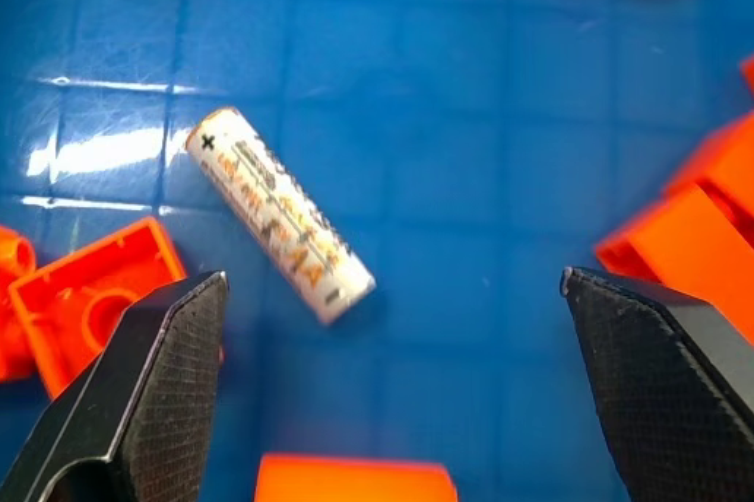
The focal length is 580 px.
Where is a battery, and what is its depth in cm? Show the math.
Position in the image: (291, 229)
Edge pixels: (203, 121), (351, 304)
Size in pixels = sqrt((351 - 203)^2 + (304 - 121)^2) = 235 px
True size: about 4.6 cm
Depth = focal length * true size / size in pixels = 580 * 4.6 / 235 = 11.4 cm
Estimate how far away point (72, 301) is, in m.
0.11
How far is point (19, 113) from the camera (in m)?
0.12
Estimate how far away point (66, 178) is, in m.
0.12
